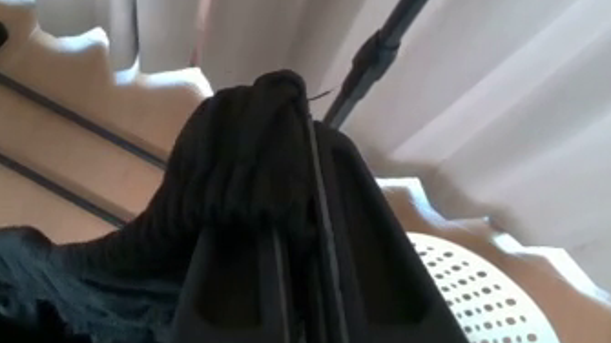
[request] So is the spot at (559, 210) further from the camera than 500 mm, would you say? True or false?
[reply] true
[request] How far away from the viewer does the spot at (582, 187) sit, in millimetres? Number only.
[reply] 1101
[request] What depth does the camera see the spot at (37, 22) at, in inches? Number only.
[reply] 54.3
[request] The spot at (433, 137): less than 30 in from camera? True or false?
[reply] false
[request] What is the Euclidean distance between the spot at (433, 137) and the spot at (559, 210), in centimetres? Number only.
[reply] 28.3
